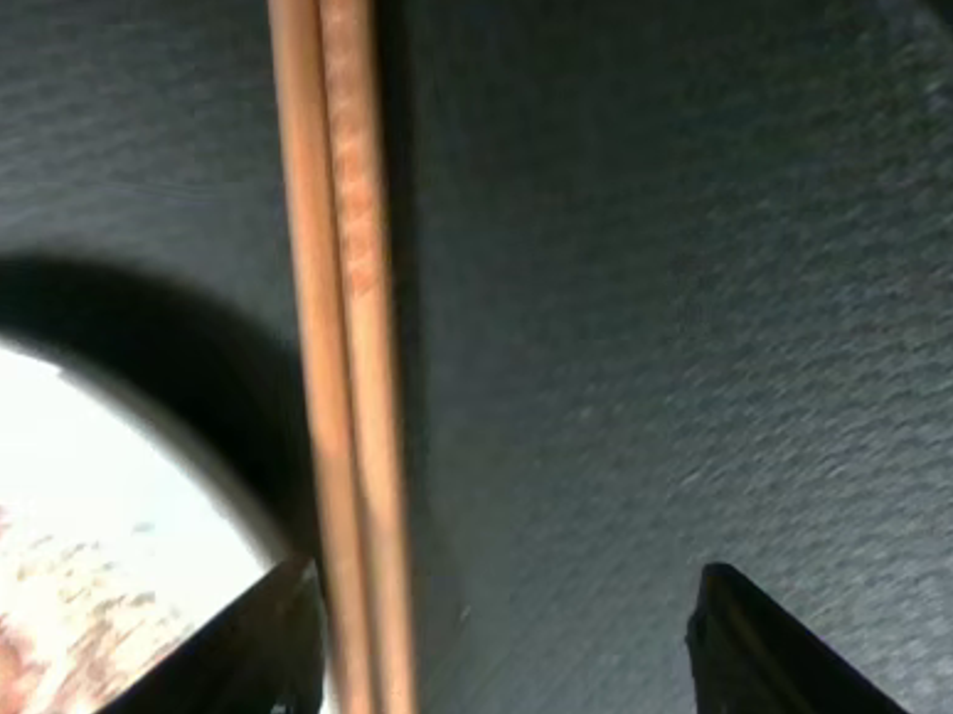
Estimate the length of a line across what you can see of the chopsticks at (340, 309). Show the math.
Physical size ≈ 2.0 cm
Endpoints: (298, 313), (393, 306)
Size in the image = √((393 - 298)² + (313 - 306)²) = 95 px
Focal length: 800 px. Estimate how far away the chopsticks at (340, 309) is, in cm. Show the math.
Depth = focal length · physical size / size in the image = 800 · 2.0 / 95 = 16.8 cm
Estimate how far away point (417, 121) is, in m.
0.148
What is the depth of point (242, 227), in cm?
16.0
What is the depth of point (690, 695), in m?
0.169
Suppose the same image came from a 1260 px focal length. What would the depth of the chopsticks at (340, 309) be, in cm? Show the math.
Depth = focal length · physical size / size in the image = 1260 · 2.0 / 95 = 26.5 cm
